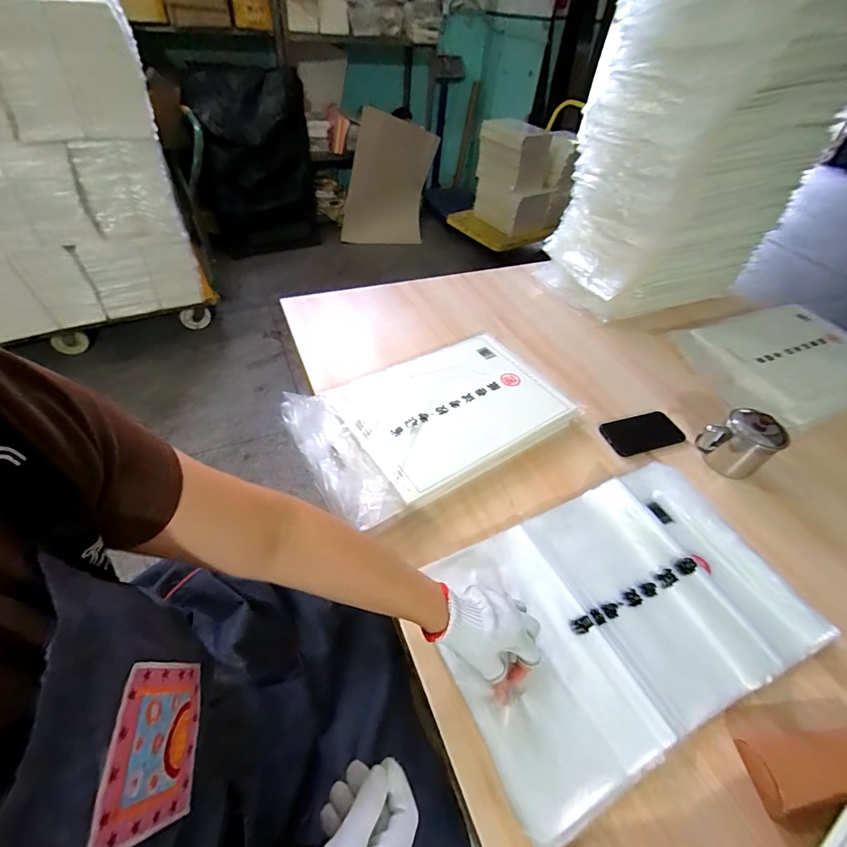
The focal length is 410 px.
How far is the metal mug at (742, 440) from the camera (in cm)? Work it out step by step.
Edges: (708, 466), (772, 416)
Actual size across the view ≈ 13.8 cm
Size in pixels = √((772 - 708)² + (466 - 416)²) = 81 px
Depth = focal length × actual size / size in pixels = 410 × 13.8 / 81 = 69.9 cm
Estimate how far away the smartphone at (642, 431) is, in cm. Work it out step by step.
Edges: (607, 443), (677, 426)
Actual size across the view ≈ 13.3 cm
Size in pixels = √((677 - 607)² + (443 - 426)²) = 72 px
Depth = focal length × actual size / size in pixels = 410 × 13.3 / 72 = 75.7 cm
